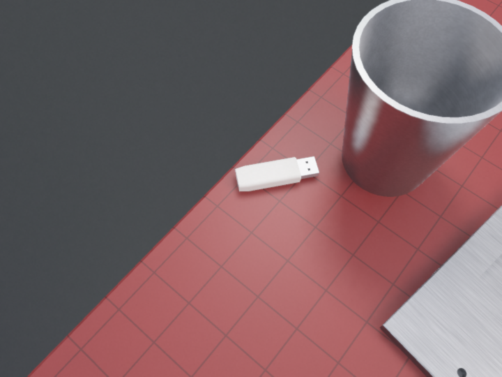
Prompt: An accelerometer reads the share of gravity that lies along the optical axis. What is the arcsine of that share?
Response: 63°

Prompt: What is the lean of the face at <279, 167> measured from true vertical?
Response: 90°

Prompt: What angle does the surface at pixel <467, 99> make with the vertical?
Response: 7°

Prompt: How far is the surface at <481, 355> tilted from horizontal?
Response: 0°

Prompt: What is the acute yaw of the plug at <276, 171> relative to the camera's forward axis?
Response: 78°

